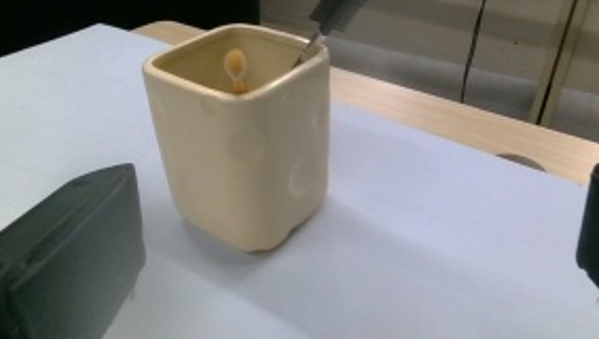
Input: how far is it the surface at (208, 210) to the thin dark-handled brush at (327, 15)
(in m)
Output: I get 0.129 m.
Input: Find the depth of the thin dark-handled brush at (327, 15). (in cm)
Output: 23.8 cm, roughly.
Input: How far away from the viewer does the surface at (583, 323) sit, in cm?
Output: I'd estimate 23.7 cm.
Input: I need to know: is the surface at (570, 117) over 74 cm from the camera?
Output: yes
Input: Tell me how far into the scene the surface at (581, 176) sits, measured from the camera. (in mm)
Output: 362 mm, roughly.
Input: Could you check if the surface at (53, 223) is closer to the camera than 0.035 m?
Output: no
